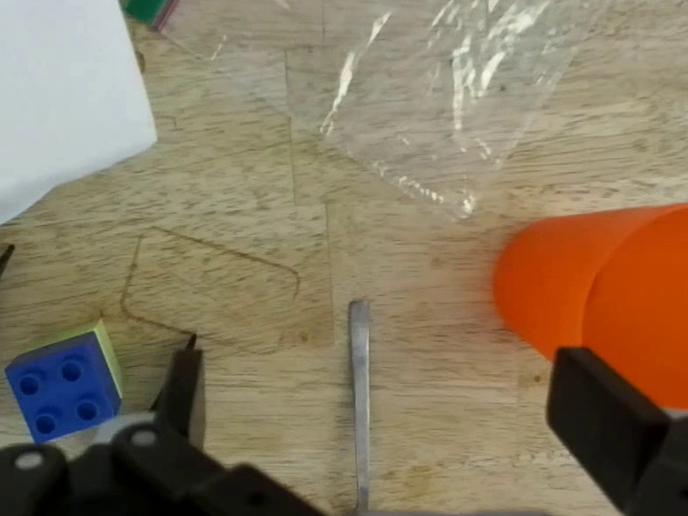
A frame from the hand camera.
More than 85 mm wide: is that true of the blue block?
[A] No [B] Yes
[A] No
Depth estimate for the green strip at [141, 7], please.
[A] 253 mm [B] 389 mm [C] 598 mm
[A] 253 mm
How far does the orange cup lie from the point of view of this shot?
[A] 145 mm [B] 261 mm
[B] 261 mm
